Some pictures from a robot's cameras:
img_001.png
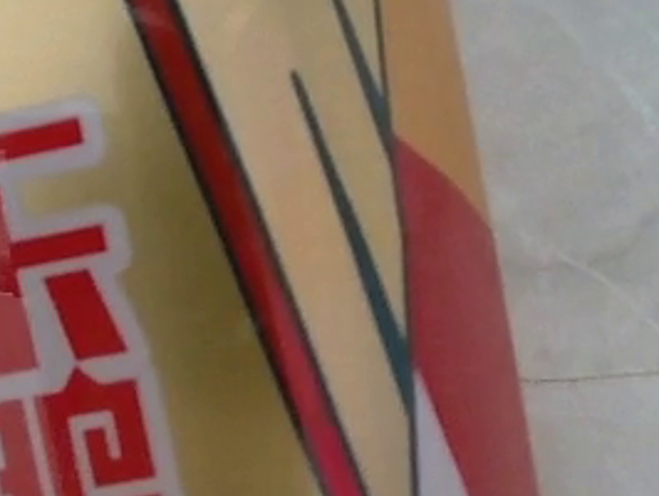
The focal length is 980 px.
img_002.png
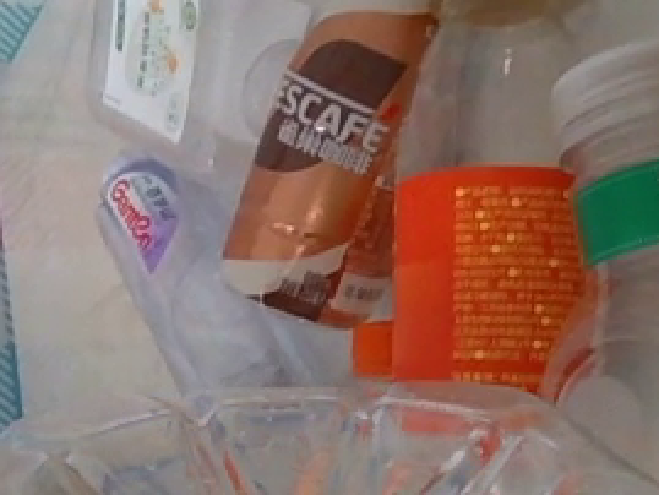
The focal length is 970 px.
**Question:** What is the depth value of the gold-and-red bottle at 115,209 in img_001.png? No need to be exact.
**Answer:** 5 cm.

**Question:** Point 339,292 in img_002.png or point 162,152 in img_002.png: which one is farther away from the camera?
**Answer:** Point 162,152 in img_002.png is more distant.

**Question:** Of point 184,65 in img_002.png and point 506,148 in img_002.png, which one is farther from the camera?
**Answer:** The more distant is point 184,65 in img_002.png.

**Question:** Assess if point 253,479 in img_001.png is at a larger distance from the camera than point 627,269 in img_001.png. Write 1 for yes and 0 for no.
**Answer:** 0

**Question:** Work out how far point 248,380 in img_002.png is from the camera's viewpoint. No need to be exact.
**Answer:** It's 37 cm away.

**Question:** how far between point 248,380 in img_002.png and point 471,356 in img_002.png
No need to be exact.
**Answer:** About 14 cm.

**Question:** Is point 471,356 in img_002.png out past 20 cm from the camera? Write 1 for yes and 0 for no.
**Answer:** 1

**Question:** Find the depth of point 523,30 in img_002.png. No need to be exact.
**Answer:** Close to 28 cm.

